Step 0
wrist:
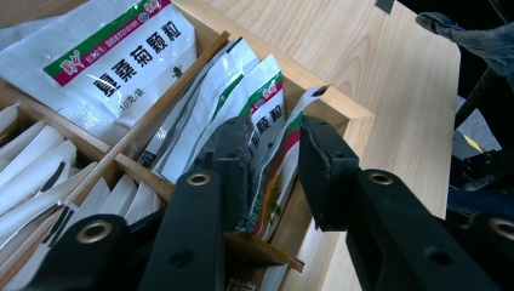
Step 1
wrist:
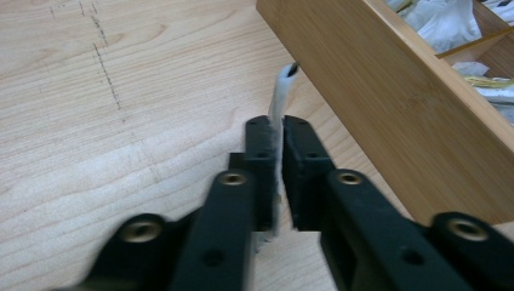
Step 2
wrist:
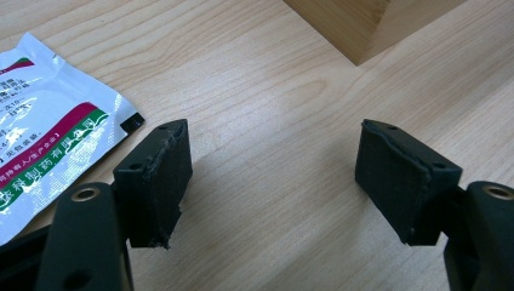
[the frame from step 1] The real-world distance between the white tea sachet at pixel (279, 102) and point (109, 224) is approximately 10.8 centimeters.
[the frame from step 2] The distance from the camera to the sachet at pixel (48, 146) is 9.8 centimeters.
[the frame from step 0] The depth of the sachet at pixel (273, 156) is 9.9 centimeters.
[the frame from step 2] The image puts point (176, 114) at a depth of 11.5 centimeters.
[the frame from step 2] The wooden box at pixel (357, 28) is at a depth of 11.6 centimeters.
